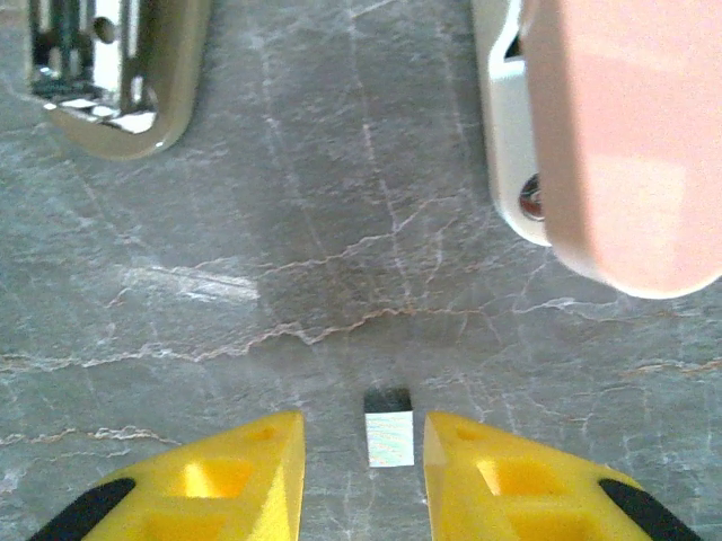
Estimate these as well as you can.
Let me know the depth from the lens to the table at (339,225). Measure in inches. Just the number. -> 3.9
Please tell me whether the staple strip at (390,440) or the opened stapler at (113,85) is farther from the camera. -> staple strip
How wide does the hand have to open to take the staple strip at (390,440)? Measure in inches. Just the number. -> 0.5
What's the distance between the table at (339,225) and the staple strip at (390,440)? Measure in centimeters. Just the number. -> 5.9
